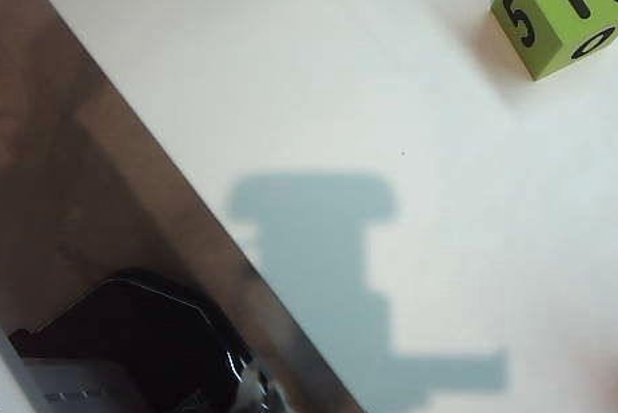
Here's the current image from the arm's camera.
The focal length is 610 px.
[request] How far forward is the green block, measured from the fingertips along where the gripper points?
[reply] 245 mm
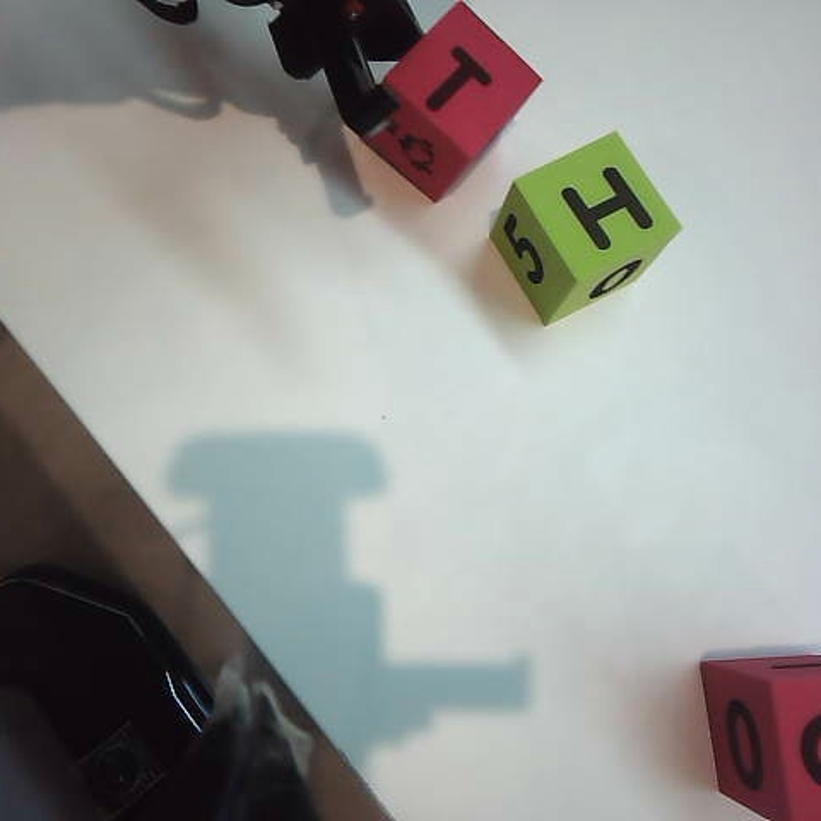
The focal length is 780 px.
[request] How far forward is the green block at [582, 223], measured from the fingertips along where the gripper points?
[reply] 249 mm
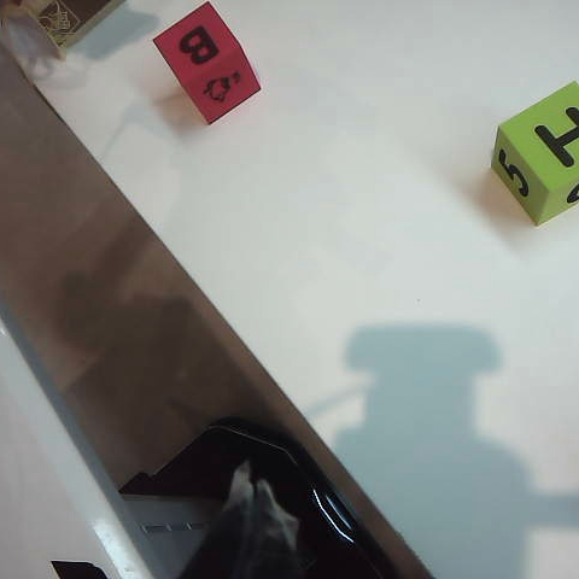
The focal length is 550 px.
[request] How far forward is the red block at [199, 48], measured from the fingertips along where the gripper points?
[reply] 354 mm
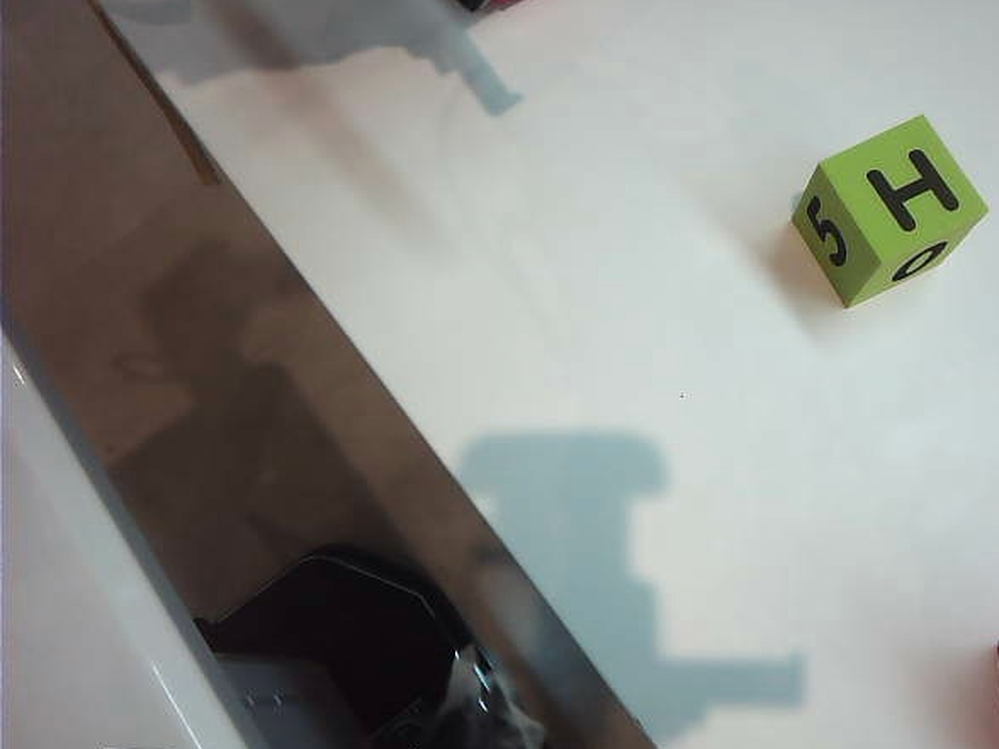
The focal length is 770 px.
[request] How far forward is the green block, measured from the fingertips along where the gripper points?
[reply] 252 mm
